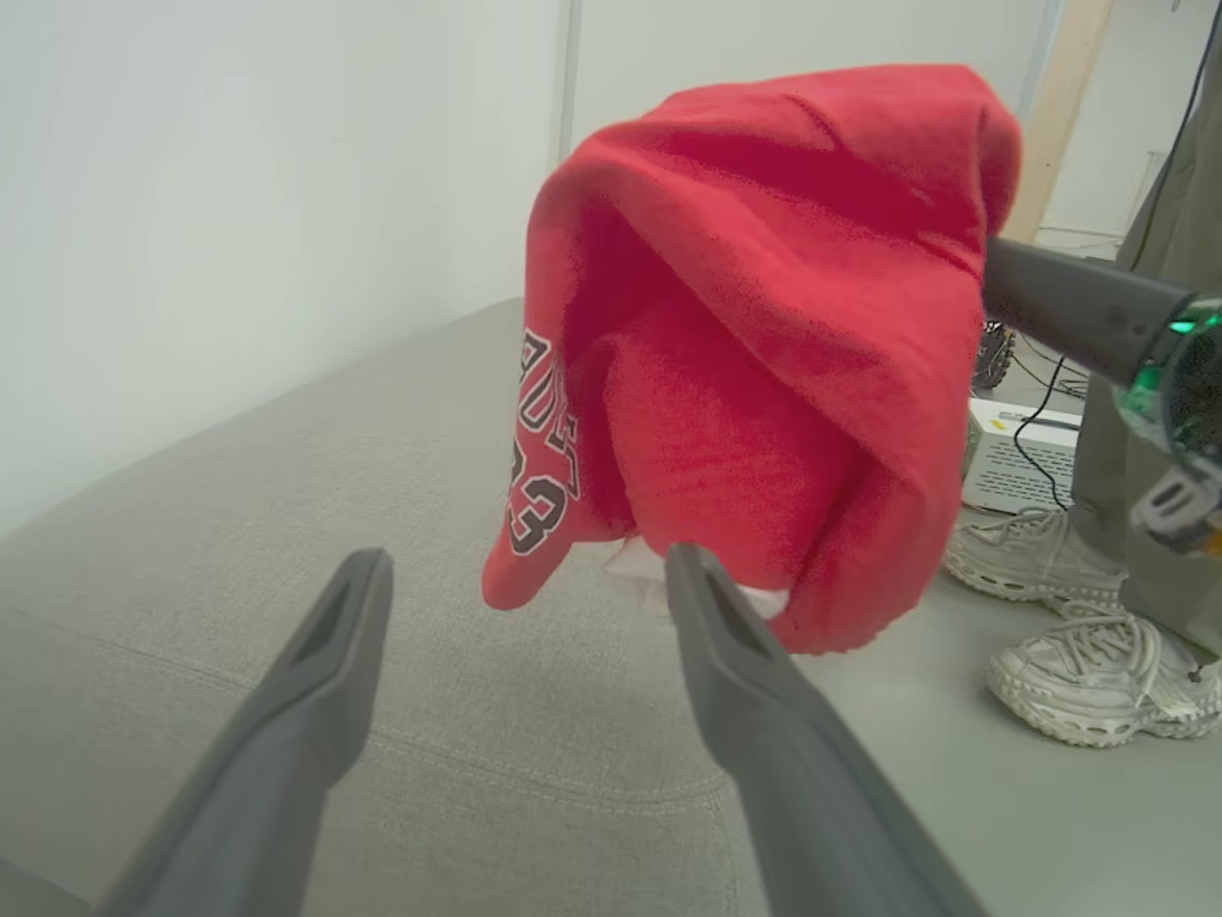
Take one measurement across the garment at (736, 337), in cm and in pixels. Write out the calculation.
Real size: about 10.3 cm
Opposite edges: (525, 307), (970, 372)
Size in pixels = sqrt((970 - 525)^2 + (372 - 307)^2) = 450 px
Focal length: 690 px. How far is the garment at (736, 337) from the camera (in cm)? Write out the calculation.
Depth = focal length * real size / size in pixels = 690 * 10.3 / 450 = 15.8 cm
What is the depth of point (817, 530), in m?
0.172
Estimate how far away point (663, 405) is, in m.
0.179
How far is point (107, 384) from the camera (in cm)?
66.7
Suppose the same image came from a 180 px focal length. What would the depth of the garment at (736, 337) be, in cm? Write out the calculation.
Depth = focal length * real size / size in pixels = 180 * 10.3 / 450 = 4.1 cm
